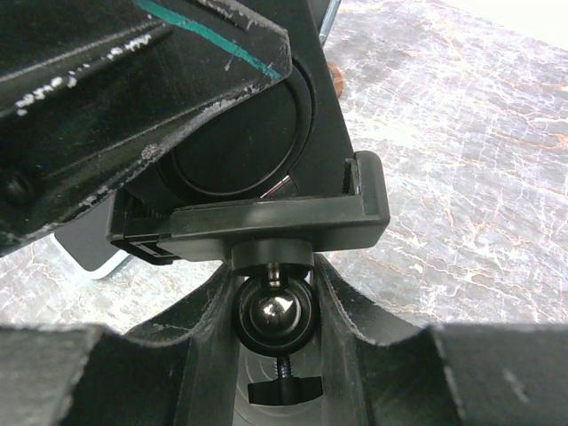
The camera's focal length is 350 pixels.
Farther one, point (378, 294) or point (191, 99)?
Point (378, 294)
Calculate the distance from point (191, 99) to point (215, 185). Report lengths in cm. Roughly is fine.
Approximately 4 centimetres
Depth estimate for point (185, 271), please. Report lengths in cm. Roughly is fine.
Approximately 30 centimetres
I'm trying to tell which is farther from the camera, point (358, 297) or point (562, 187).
Point (562, 187)
